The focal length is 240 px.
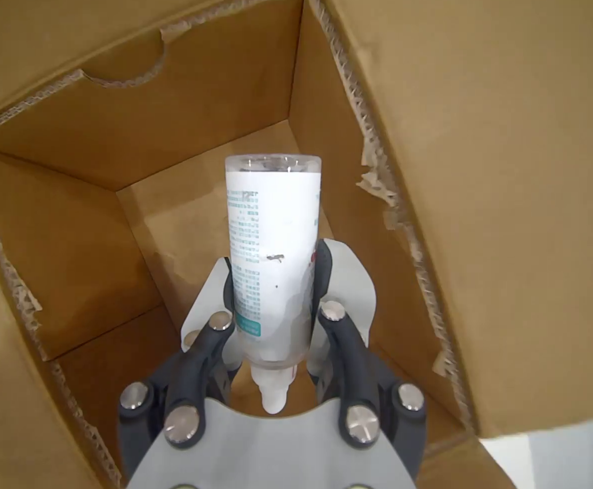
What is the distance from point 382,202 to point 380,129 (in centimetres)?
4.0

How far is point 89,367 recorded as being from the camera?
150mm

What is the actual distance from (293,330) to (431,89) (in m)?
0.132

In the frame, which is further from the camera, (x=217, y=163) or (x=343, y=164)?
(x=217, y=163)

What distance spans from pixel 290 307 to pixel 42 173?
0.225m

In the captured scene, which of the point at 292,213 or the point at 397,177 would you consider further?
the point at 397,177

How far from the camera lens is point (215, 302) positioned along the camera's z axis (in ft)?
0.304

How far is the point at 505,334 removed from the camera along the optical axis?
124 millimetres

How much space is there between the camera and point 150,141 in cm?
20.4

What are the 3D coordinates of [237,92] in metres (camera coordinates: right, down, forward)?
(-0.048, -0.121, 0.190)

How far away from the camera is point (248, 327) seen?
100 mm

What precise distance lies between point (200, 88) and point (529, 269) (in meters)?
0.229

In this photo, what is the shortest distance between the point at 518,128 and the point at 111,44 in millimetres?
209

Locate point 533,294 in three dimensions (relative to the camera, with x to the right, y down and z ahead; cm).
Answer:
(11.8, 2.5, 11.8)

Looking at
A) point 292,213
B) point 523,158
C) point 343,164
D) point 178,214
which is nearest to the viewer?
point 292,213

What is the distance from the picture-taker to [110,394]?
0.520 ft

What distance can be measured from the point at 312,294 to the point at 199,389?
56 millimetres

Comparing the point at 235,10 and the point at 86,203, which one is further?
the point at 86,203

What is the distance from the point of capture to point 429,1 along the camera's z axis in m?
0.110

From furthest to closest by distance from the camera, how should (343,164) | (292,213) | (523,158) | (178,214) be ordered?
1. (178,214)
2. (343,164)
3. (523,158)
4. (292,213)

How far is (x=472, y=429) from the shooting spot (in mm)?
139

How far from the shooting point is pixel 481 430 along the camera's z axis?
13.5cm

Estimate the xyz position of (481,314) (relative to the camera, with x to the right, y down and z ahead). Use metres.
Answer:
(0.096, 0.037, 0.126)
